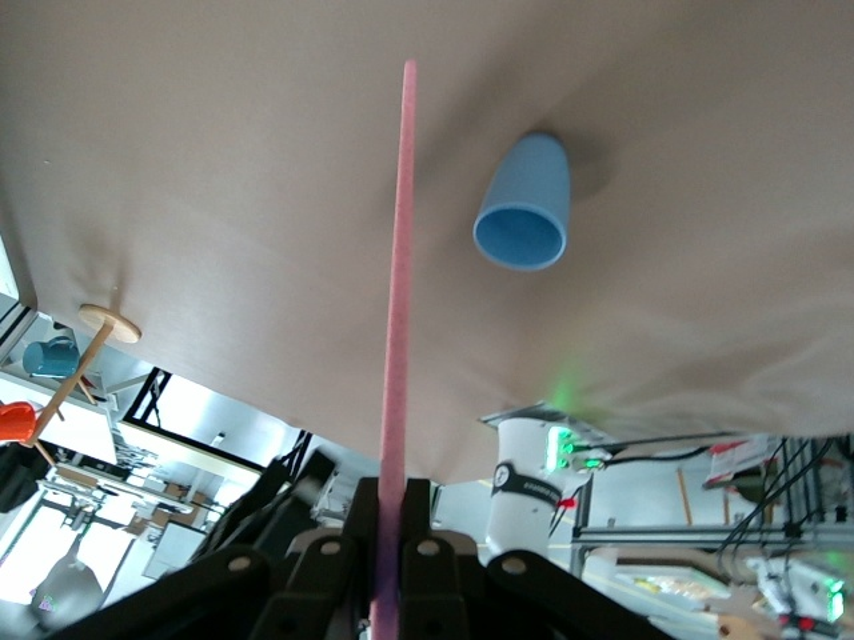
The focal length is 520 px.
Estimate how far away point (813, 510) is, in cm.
126.9
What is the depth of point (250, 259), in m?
0.767
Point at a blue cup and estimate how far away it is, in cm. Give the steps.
Position in the image: (521, 226)
Opposite edges: (517, 270), (529, 135)
Size in the image = sqrt((529 - 517)**2 + (270 - 135)**2) = 136 px
Real size ~ 12.0 cm
Depth = focal length * real size / size in the image = 520 * 12.0 / 136 = 45.9 cm
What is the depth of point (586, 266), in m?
0.589
